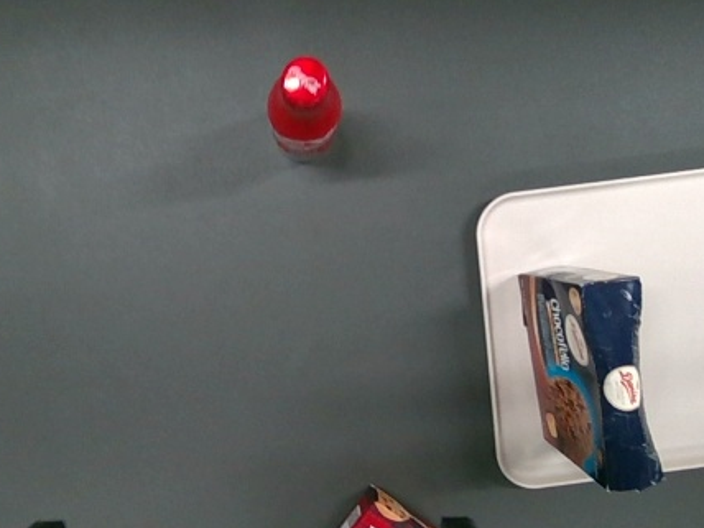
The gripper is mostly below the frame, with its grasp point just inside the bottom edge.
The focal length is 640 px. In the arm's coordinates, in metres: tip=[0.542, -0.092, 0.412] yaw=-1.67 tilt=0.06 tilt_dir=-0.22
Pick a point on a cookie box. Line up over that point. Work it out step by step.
Cookie box: at (592, 377)
Spot straight below the gripper: (274, 336)
Gap right in the image ≈ 0.188 m
Gap up in the image ≈ -0.007 m
Image right, in the arm's axes = (cos(yaw), sin(yaw)) = (cos(-1.67), sin(-1.67)) = (-0.099, -0.995)
Image up, in the arm's axes = (-sin(yaw), cos(yaw)) = (0.995, -0.099)
Move = gap right * image right + gap up * image up = 0.188 * (-0.099, -0.995) + (-0.007) * (0.995, -0.099) = (-0.026, -0.186) m
Target = tip + move = (0.542, -0.092) + (-0.026, -0.186) = (0.516, -0.278) m
Distance to move = sqrt((-0.026)^2 + (-0.186)^2) = 0.188 m
Already lined up (within 0.02 m)? 0.188 >= 0.02, so no
